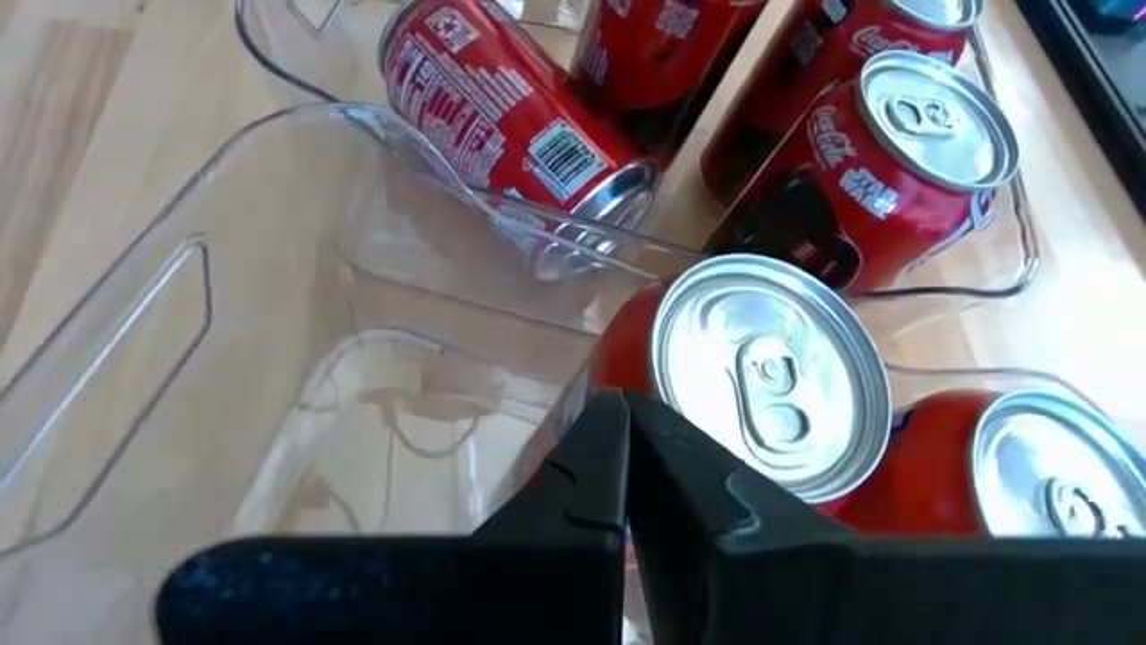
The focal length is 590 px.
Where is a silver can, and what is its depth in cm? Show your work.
Location: (770, 375)
Edges: (668, 289), (885, 447)
Size in pixels = sqrt((885 - 668)^2 + (447 - 289)^2) = 268 px
Physical size: about 5.8 cm
Depth = focal length * physical size / size in pixels = 590 * 5.8 / 268 = 12.8 cm
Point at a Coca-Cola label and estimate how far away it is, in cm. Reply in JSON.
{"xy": [833, 146], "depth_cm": 18.5}
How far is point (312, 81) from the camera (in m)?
0.289
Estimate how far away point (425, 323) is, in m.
0.250
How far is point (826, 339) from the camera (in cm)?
13.5
